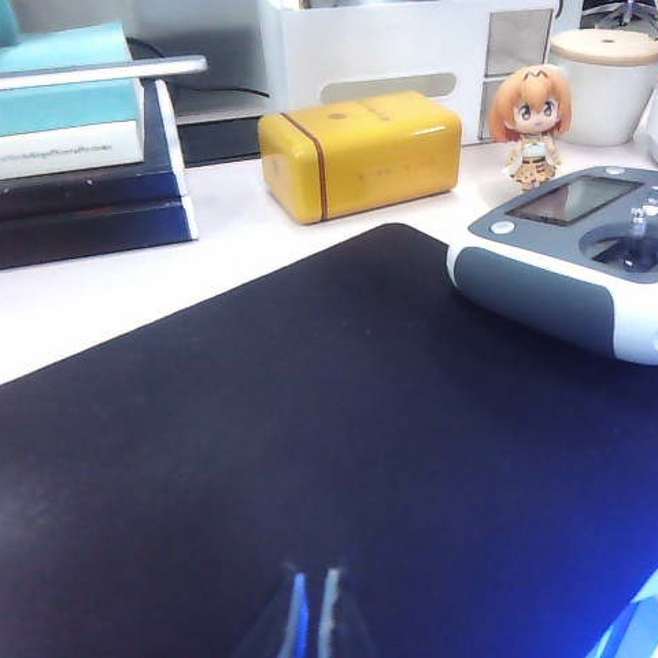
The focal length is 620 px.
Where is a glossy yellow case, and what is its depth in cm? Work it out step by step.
Location: (358, 154)
Endpoints: (263, 173), (460, 139)
Span in pixels = √((460 - 263)² + (173 - 139)²) = 200 px
Actual span ≈ 15.5 cm
Distance = focal length × actual span / span in pixels = 620 × 15.5 / 200 = 48.0 cm
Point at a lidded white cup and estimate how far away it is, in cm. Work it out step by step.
Location: (609, 84)
Endpoints: (612, 30), (612, 144)
Span in pixels = 144 - 30 = 114 px
Actual span ≈ 10.6 cm
Distance = focal length × actual span / span in pixels = 620 × 10.6 / 114 = 57.6 cm
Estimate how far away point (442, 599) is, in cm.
22.3
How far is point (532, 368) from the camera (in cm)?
32.1
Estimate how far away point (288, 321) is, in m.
0.355
